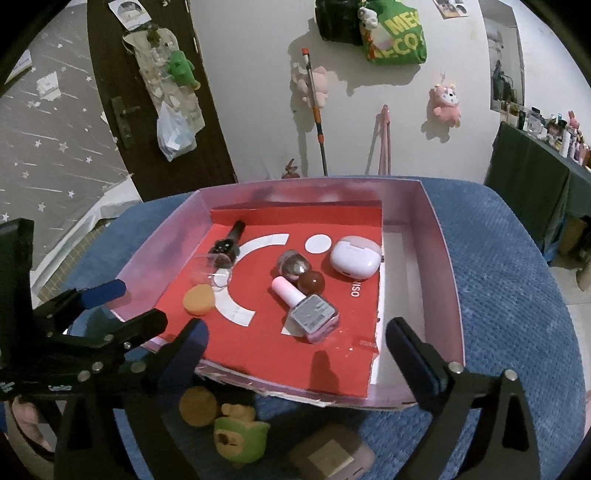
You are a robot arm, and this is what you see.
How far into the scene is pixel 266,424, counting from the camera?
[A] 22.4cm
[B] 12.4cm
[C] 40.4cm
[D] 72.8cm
[B]
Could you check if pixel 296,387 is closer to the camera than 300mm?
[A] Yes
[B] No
[A]
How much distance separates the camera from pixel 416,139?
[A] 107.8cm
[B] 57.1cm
[A]
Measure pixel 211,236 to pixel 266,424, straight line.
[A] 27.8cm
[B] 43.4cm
[A]
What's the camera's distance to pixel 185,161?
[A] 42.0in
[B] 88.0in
[A]
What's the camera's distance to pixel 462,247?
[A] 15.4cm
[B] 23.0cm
[B]
